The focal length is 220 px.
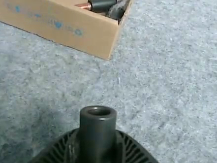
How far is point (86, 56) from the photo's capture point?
0.248m

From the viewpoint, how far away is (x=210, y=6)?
1.205 feet

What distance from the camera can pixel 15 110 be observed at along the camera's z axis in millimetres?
193

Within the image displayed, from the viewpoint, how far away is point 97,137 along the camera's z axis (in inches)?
4.43

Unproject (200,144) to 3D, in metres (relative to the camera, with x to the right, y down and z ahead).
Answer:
(0.086, 0.059, 0.206)

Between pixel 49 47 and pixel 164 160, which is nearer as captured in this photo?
pixel 164 160

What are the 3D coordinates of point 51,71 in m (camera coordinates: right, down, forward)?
(-0.058, -0.010, 0.226)

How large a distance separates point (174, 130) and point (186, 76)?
0.248ft

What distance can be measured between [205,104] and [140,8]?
169mm

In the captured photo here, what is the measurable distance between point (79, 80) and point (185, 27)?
18.3cm

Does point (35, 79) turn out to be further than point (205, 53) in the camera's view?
No

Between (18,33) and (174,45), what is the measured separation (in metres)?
0.189

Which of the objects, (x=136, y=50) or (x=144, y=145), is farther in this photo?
(x=136, y=50)

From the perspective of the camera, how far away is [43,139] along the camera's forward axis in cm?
18.1

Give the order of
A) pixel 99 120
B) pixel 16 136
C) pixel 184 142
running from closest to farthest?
pixel 99 120 → pixel 16 136 → pixel 184 142

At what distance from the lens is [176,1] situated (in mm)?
357

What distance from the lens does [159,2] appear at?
0.346m

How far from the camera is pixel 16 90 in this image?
20.5cm

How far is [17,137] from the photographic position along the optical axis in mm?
179

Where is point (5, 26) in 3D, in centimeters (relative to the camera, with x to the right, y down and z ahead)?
(-11.4, -6.1, 25.3)

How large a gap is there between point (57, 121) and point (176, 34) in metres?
0.201

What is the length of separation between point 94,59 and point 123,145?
14.9 centimetres

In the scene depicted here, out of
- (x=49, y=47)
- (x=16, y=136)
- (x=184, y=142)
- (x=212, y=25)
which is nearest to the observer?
(x=16, y=136)
